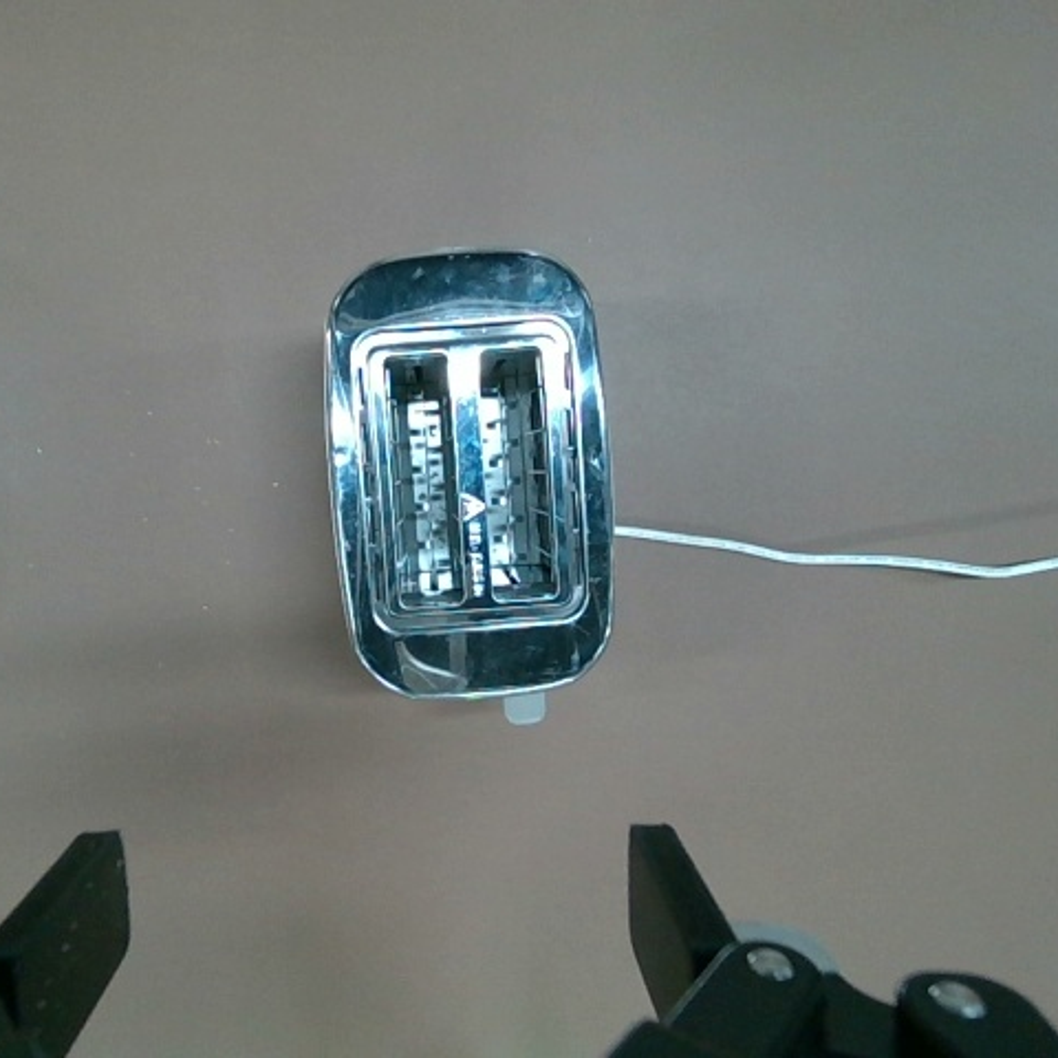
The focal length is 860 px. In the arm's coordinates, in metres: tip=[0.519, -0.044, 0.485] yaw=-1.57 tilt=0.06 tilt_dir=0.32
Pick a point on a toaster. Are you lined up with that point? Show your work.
Toaster: at (472, 503)
Going straight down, the gripper lands at: (421, 607)
Gap right in the image ~ 0.029 m
Gap up in the image ~ 0.057 m
Image right, in the arm's axes = (cos(yaw), sin(yaw)) = (cos(-1.57), sin(-1.57)) = (0.001, -1.000)
Image up, in the arm's axes = (-sin(yaw), cos(yaw)) = (1.000, 0.001)
Move = gap right * image right + gap up * image up = 0.029 * (0.001, -1.000) + 0.057 * (1.000, 0.001) = (0.057, -0.029) m
Goal = tip + move = (0.519, -0.044) + (0.057, -0.029) = (0.576, -0.073) m
Distance to move = sqrt(0.057**2 + (-0.029)**2) = 0.064 m
Lined up (within 0.02 m)? 0.064 >= 0.02, so no
